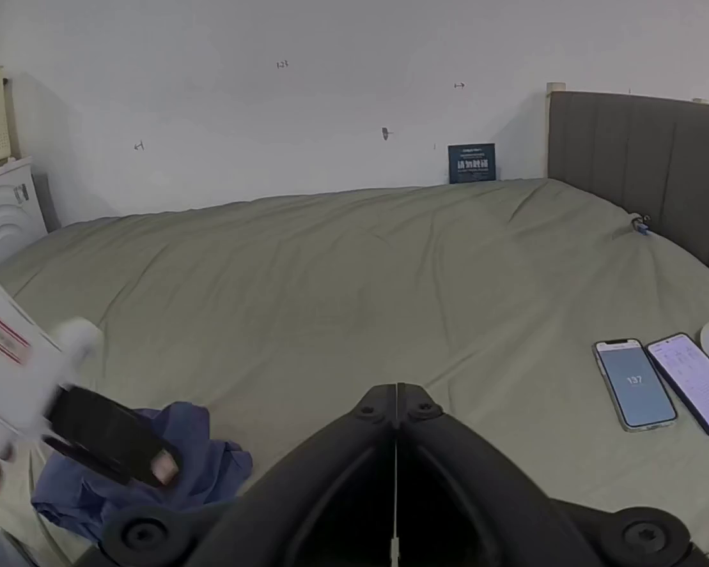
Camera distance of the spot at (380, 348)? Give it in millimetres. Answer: 482
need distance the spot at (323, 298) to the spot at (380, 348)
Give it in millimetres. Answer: 162
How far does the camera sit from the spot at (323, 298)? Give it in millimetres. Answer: 606
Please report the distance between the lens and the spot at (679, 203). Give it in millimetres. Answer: 495
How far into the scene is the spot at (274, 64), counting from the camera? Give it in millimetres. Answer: 1091
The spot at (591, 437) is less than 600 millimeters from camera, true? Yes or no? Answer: yes
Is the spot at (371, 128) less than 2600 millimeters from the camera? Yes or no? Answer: yes
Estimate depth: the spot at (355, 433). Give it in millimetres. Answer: 86
